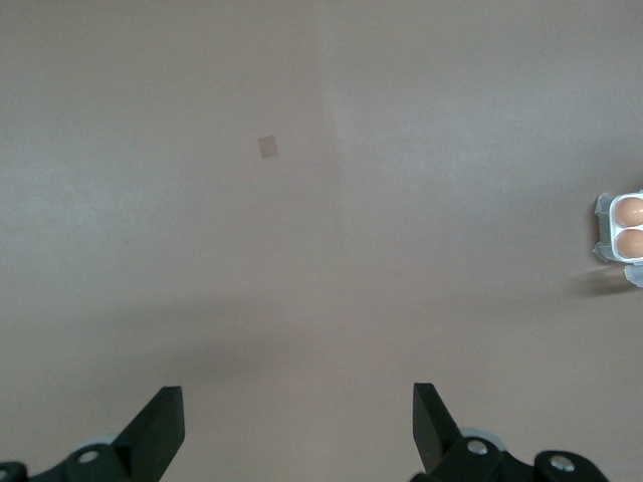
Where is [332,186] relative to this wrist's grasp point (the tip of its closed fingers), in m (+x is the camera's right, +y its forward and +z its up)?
(0.021, 0.405, 0.148)

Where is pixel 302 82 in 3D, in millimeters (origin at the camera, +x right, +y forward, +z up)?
(-31, 556, 233)

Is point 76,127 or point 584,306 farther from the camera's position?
point 584,306

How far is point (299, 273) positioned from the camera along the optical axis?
57.7cm

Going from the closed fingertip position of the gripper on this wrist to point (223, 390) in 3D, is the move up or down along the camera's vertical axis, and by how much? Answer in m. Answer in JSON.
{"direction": "down", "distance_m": 0.157}

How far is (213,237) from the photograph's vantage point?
57.1 cm

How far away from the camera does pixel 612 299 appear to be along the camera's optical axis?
1.940 feet

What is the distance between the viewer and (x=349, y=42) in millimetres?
553

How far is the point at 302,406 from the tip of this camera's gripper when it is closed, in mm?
466

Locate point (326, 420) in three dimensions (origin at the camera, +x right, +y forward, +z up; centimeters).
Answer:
(0.2, 59.5, -26.8)

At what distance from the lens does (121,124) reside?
1.821 feet

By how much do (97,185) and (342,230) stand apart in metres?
0.36

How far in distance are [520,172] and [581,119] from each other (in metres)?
0.12

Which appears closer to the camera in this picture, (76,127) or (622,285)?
(76,127)

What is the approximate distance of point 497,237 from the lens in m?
0.58

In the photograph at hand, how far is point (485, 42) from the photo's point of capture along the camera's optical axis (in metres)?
0.56

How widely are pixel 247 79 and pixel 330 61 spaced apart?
12.1 cm

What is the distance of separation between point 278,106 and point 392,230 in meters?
0.24

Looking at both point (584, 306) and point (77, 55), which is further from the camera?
point (584, 306)

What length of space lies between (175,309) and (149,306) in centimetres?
3.9

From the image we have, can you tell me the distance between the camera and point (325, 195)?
1.870 ft

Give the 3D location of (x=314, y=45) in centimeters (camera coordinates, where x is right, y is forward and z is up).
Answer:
(-1.4, 55.2, 28.5)

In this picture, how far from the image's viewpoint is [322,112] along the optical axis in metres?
0.56

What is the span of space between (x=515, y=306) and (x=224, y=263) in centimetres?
44.3

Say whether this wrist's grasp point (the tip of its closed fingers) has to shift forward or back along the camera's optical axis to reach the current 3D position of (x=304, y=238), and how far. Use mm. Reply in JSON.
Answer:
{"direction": "forward", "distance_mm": 410}
